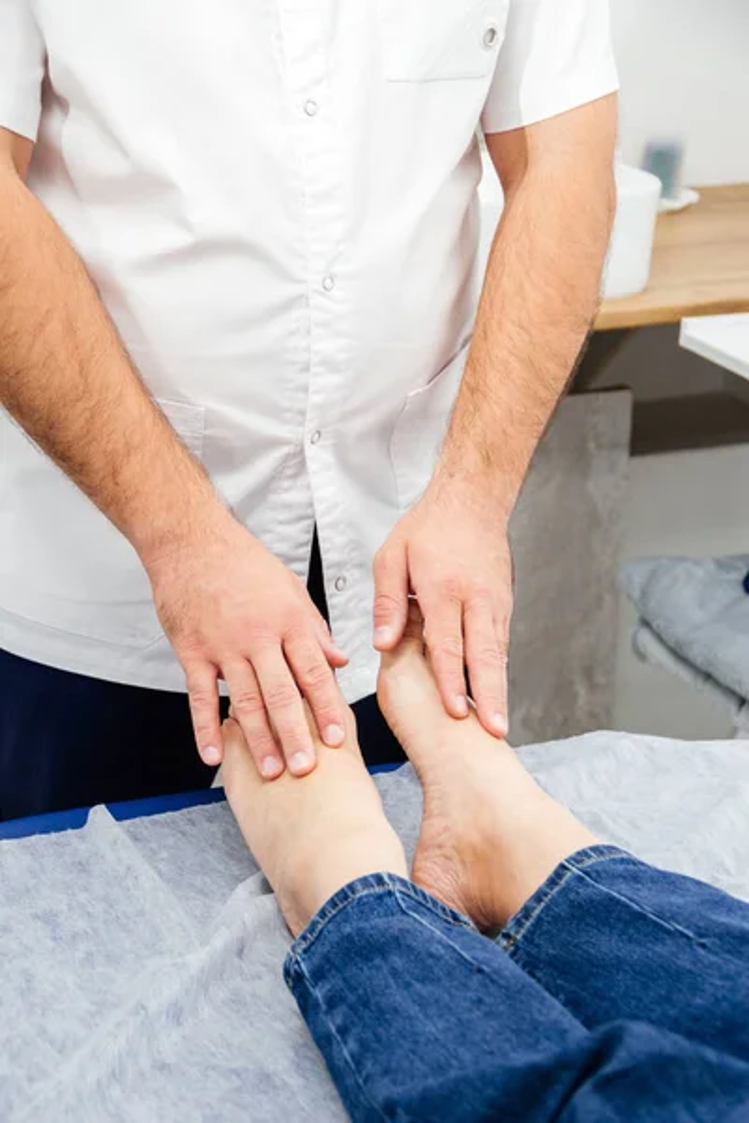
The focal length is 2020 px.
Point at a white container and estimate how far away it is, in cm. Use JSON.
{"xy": [631, 233], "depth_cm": 222.3}
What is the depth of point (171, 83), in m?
1.57
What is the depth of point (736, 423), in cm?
283.3
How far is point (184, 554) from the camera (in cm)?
157.7
